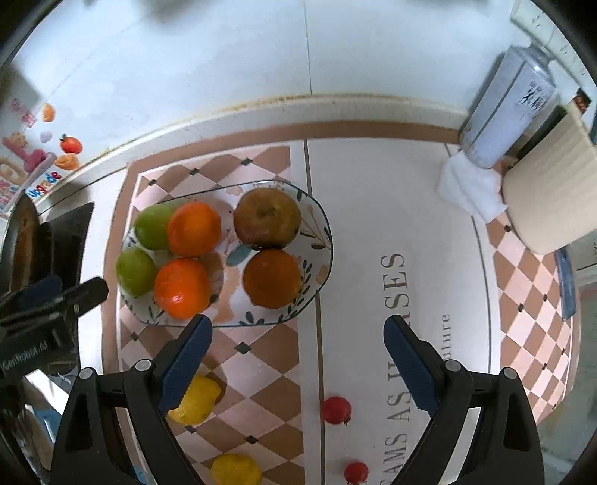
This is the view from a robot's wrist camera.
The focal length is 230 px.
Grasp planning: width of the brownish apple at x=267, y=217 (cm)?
6.4 cm wide.
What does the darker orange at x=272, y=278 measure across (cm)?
Looks like 5.3 cm.
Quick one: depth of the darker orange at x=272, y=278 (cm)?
I'd say 18.9 cm.
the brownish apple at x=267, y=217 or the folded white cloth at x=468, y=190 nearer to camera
That's the brownish apple.
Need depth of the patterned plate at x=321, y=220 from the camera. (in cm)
Somewhere near 23.4 cm.
